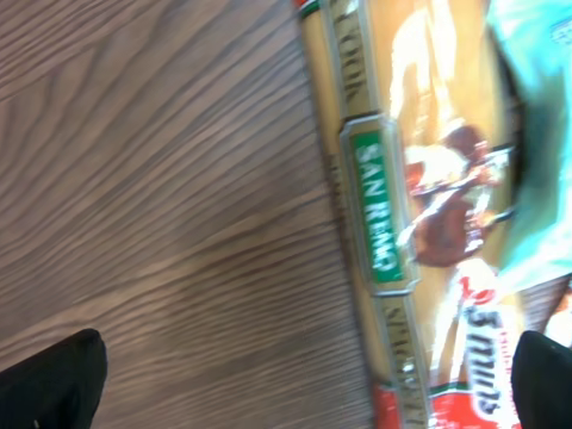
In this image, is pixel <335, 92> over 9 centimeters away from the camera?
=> Yes
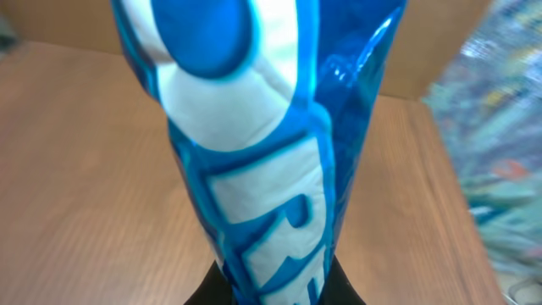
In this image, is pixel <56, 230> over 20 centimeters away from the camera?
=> Yes
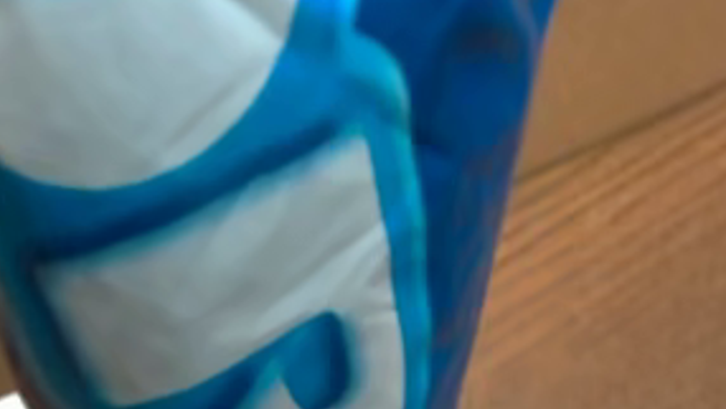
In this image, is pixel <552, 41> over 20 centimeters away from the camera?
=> Yes
